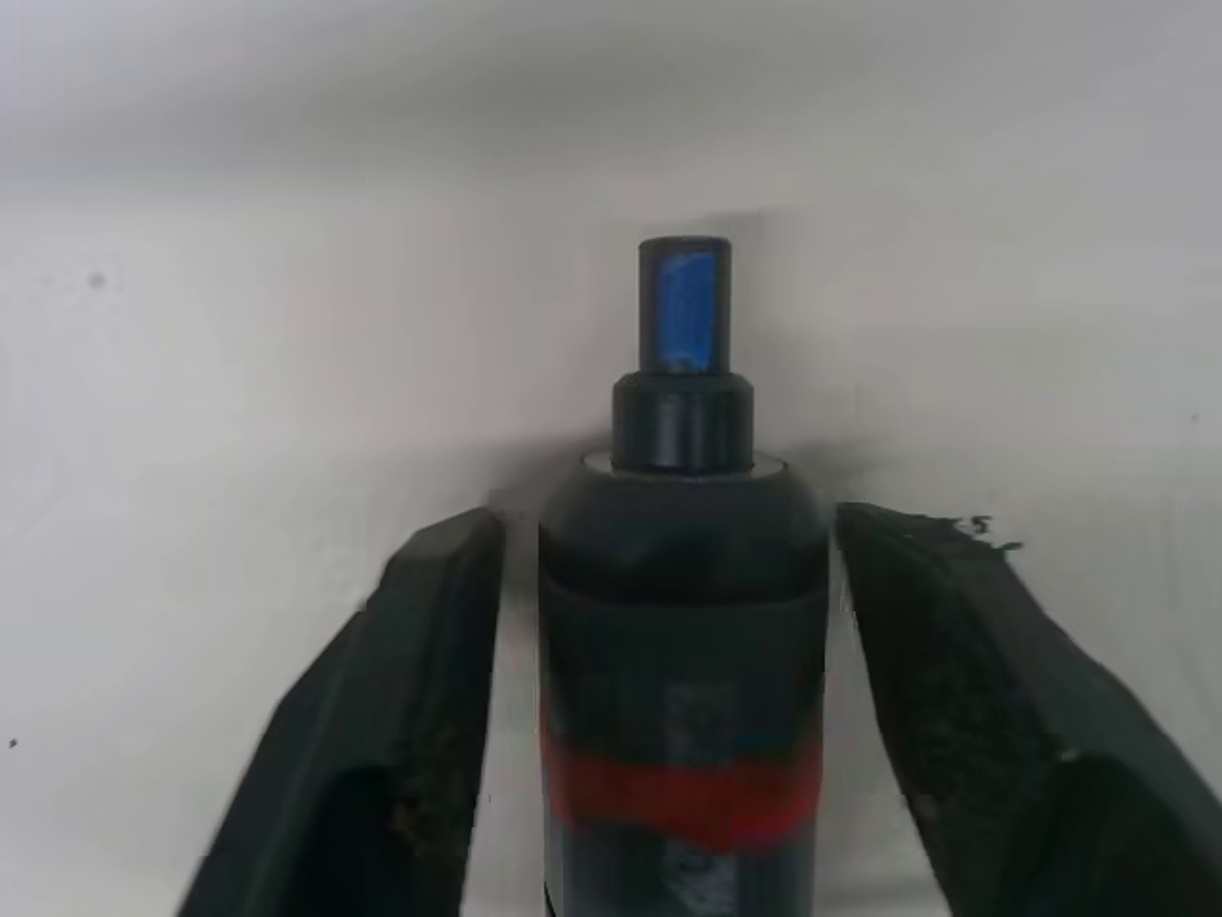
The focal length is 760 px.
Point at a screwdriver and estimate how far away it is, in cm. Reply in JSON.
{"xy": [682, 631], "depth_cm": 8.1}
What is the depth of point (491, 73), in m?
0.10
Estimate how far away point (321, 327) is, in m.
0.10
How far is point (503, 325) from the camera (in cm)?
10.2
